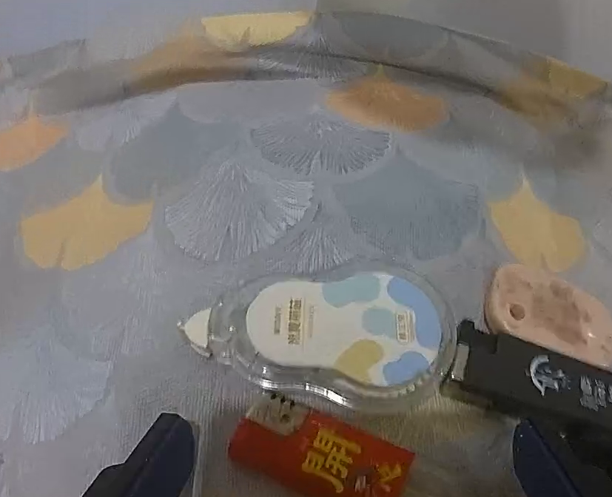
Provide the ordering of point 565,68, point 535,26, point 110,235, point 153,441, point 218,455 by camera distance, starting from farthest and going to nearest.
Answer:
point 535,26 → point 565,68 → point 110,235 → point 218,455 → point 153,441

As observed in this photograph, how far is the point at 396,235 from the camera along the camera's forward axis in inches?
6.11

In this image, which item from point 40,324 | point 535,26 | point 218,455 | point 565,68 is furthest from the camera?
point 535,26

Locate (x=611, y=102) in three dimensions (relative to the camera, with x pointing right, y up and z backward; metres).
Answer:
(0.201, 0.105, -0.245)

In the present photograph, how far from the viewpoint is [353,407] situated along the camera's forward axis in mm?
123

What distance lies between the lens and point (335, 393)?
123mm

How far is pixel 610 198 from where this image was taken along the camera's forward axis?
201 millimetres

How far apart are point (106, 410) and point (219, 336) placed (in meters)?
0.041

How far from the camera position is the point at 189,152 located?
17.8 cm

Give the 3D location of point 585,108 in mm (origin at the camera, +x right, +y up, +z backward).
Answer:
(173, 94, -239)

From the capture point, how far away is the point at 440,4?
26.4cm

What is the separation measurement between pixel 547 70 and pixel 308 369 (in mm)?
224

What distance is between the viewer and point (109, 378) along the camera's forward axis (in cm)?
12.5

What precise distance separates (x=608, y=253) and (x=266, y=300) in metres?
0.155

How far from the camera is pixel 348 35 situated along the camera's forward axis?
0.196m

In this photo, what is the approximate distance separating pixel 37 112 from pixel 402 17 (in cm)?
19.7

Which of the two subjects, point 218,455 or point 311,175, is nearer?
point 218,455

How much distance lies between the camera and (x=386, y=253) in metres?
0.150

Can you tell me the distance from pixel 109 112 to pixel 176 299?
0.118 metres

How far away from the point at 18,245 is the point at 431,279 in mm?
158

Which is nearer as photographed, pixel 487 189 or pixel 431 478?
pixel 431 478

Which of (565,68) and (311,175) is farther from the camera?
(565,68)

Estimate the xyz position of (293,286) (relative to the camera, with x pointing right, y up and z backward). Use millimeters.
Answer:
(-4, -11, -132)
